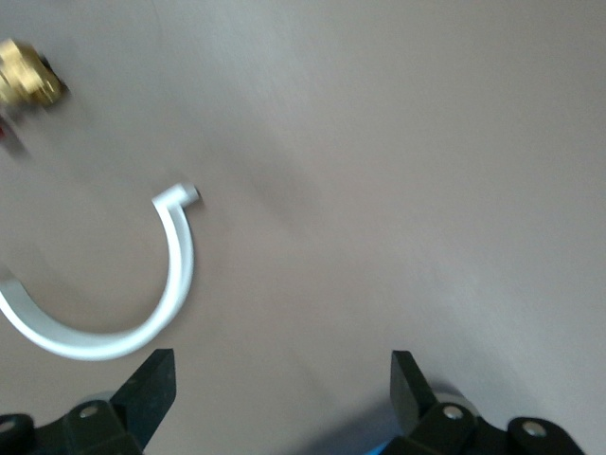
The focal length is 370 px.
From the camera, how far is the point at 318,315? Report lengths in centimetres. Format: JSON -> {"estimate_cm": 29.5}
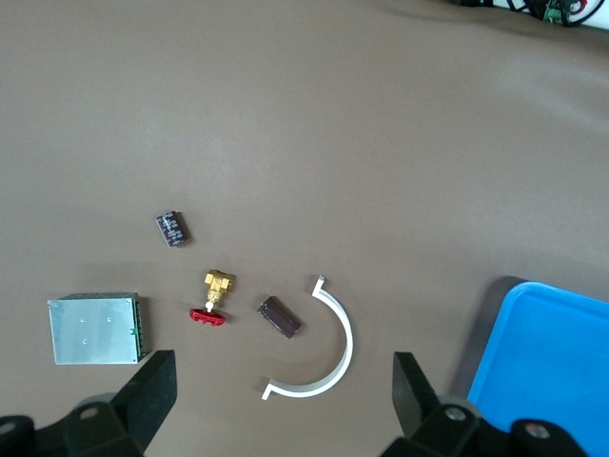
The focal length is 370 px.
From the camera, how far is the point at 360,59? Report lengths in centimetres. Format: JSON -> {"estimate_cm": 50.9}
